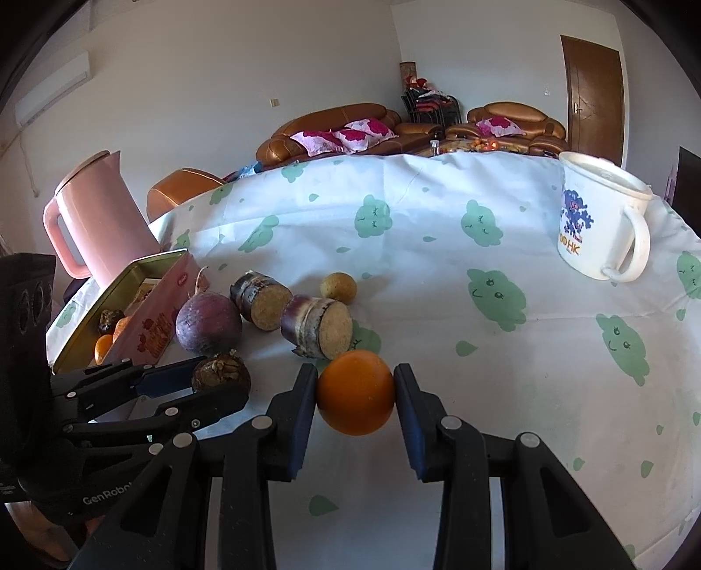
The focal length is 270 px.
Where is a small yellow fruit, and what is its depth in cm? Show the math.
Location: (337, 286)
Edges: (322, 281), (357, 292)
Span in the image = sqrt((357 - 322)^2 + (292 - 281)^2) = 37 px
True span ≈ 2.7 cm
Depth = focal length * true span / span in the image = 270 * 2.7 / 37 = 19.7 cm
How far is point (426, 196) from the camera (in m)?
0.280
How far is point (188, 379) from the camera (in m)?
0.147
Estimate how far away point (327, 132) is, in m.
2.264
